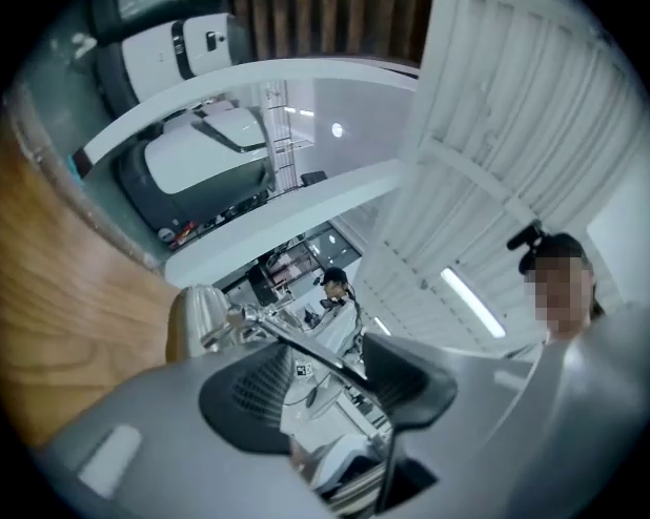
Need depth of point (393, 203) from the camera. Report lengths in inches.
71.7 inches
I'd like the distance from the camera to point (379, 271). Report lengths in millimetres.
3247 millimetres
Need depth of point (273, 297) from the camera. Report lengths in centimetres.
124.2 centimetres
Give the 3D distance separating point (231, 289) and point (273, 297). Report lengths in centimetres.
45.6 centimetres
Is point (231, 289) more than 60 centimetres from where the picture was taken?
yes
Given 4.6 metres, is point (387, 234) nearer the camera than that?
yes
